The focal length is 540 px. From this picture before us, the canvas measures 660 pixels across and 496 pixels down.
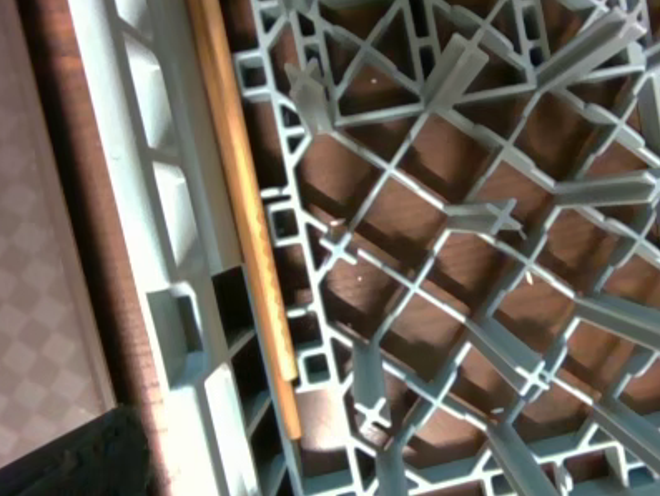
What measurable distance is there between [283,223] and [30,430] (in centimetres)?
15.3

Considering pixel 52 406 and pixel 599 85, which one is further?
pixel 52 406

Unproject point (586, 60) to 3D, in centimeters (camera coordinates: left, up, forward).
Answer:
(-9.4, 6.9, 18.8)

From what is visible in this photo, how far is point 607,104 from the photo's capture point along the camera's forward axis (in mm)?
242

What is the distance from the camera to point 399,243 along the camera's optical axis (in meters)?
0.258

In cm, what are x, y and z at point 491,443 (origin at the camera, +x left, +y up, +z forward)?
(-7.3, -8.8, 23.5)

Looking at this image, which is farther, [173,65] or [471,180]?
[471,180]

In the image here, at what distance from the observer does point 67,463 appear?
7.9cm

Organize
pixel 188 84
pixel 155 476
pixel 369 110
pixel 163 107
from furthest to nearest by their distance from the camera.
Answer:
pixel 155 476
pixel 369 110
pixel 188 84
pixel 163 107

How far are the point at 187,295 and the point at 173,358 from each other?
2.1 centimetres

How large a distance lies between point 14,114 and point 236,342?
0.148 m

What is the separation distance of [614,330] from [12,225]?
267 millimetres

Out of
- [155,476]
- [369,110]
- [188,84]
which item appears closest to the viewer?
[188,84]

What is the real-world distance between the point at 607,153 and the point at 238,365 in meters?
0.198

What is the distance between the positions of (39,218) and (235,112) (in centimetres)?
10.6

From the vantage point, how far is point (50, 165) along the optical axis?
25.9 cm

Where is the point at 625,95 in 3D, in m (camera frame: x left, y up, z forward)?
(-0.137, 0.071, 0.234)

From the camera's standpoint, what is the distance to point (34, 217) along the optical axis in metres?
0.264

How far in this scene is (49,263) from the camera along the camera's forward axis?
264 mm

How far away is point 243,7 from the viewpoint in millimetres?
248

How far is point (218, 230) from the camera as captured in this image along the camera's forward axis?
0.699 feet

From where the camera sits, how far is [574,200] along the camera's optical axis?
0.707 ft

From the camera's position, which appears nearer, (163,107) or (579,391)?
(163,107)
